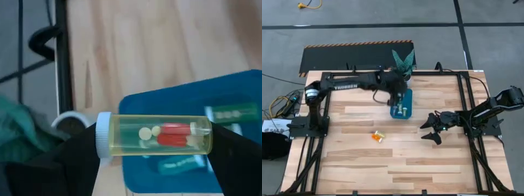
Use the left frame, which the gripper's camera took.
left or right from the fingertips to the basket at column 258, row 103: right
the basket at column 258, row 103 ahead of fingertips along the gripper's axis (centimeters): 10.9
